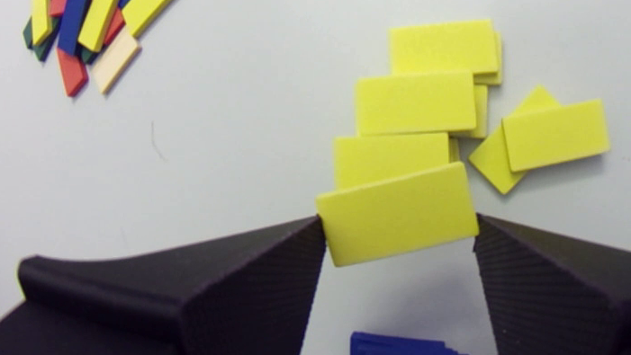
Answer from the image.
How far away does the yellow brick near x=397, y=213 sit from the point where this was shot, in inches?

5.4

How far away does point x=264, y=17 sit from the point where this was shot, in inches?

7.1

How far away does point x=456, y=270 sit from the point where this was shot, in inches?

6.4

How far away does point x=590, y=129 sit from the point where this was shot, in inches?

5.0

How far away does point x=505, y=88 sit from the point where this was shot, in inches?

5.8

How far away does point x=413, y=101 sit from the point where this was shot, in inches?

5.5

Depth of point x=359, y=39 from the viewer, in inches?

6.5

Kindly provide the distance between the yellow brick near x=397, y=213 and point x=590, y=129. Give it in inches.

3.2

